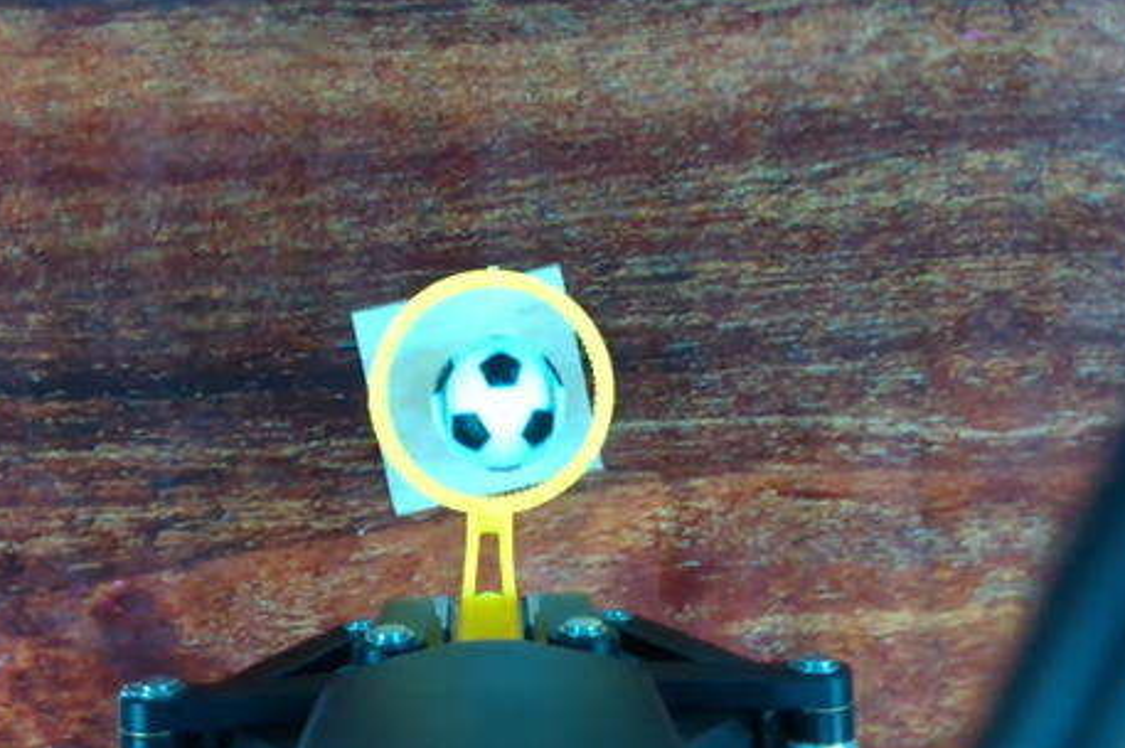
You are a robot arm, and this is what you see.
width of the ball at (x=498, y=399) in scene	1.3 in
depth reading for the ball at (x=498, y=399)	10.9 in
